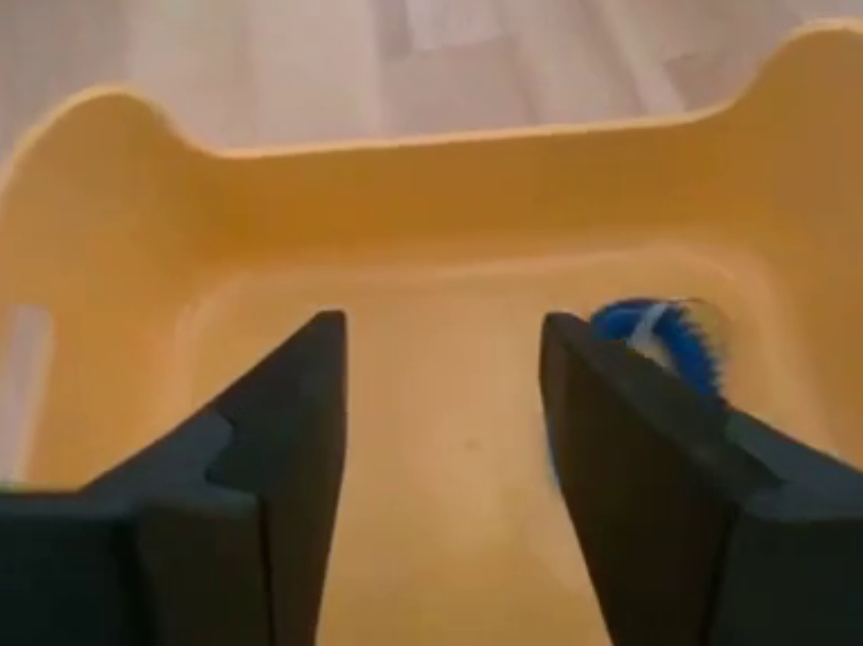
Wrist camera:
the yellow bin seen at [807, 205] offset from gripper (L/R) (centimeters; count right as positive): 9.7
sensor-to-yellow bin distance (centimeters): 18.0
